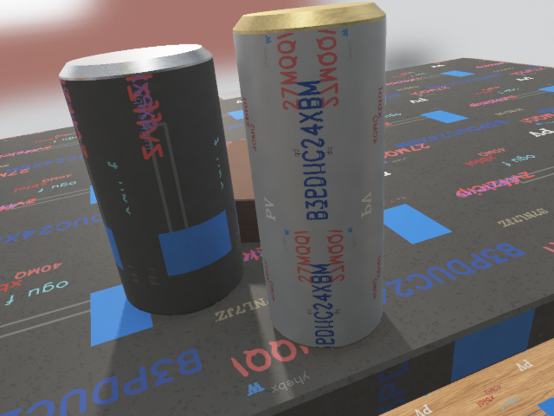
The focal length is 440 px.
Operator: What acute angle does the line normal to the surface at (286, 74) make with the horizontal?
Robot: about 0°
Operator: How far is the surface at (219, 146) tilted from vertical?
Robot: about 0°
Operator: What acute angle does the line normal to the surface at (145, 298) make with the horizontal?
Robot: about 0°
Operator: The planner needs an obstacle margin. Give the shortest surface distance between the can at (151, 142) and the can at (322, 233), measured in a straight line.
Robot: about 0.023 m
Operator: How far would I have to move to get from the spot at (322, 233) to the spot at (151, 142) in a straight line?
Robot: about 0.078 m
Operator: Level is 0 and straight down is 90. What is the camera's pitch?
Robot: about 26°
